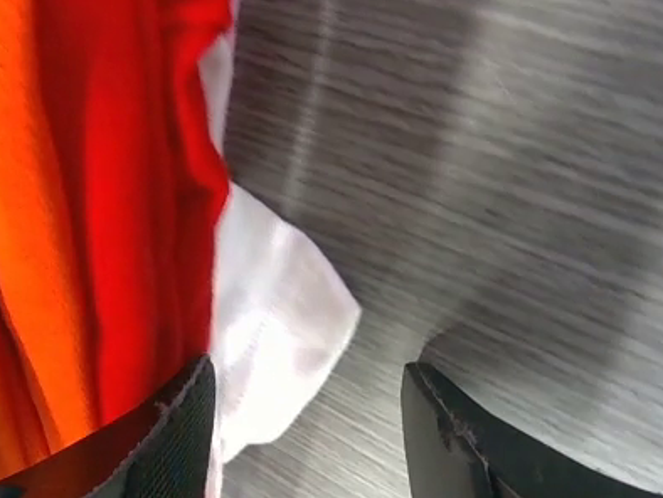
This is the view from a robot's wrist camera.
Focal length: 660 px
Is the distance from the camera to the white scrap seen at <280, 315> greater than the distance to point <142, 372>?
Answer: Yes.
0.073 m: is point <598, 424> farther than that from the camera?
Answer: Yes.
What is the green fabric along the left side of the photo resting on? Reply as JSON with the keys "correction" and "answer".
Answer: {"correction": "The fabric along the left side is not green; it is red and orange.", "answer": "a grey surface with a wood-like grain"}
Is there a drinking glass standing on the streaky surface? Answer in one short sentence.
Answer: No, there is no drinking glass in view.
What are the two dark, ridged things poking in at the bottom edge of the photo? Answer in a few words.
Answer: The gripper's fingers
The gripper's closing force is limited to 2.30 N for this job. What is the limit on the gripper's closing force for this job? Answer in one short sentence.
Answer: The closing force is limited to 2.30 N.
